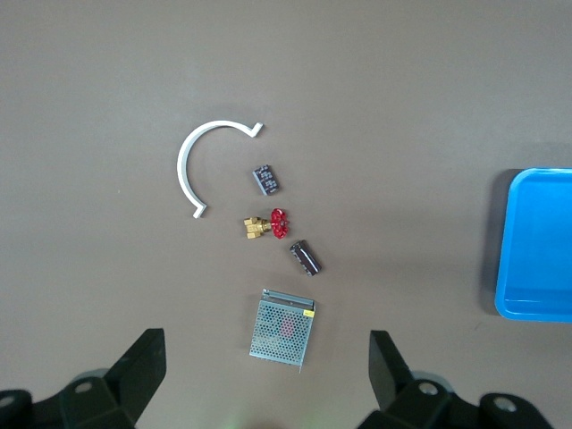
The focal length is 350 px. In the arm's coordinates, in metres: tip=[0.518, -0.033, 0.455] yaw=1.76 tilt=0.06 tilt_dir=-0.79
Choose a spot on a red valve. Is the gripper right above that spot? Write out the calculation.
Red valve: pixel (279, 219)
Going straight down, the gripper lands at: (295, 221)
Gap right in the image ~ -0.027 m
Gap up in the image ~ 0.009 m
Image right, in the arm's axes = (cos(yaw), sin(yaw)) = (cos(1.76), sin(1.76)) = (-0.188, 0.982)
Image up, in the arm's axes = (-sin(yaw), cos(yaw)) = (-0.982, -0.188)
Move = gap right * image right + gap up * image up = -0.027 * (-0.188, 0.982) + 0.009 * (-0.982, -0.188) = (-0.004, -0.028) m
Target = tip + move = (0.518, -0.033) + (-0.004, -0.028) = (0.514, -0.061) m
Distance to move = sqrt((-0.004)**2 + (-0.028)**2) = 0.028 m
Lined up (within 0.02 m)? 0.028 >= 0.02, so no
